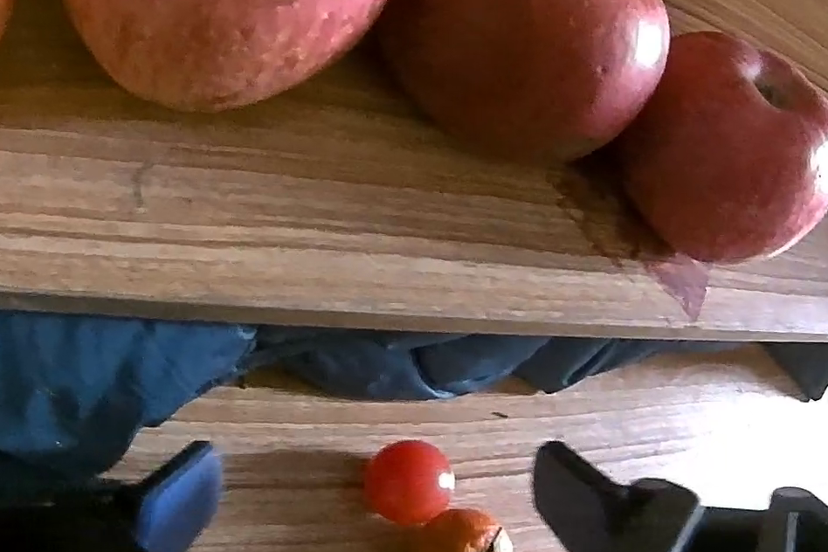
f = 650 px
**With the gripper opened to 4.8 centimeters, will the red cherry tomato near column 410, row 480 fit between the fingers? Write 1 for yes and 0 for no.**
1

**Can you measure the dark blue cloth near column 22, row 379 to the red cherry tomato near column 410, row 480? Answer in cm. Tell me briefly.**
roughly 10.3 centimeters

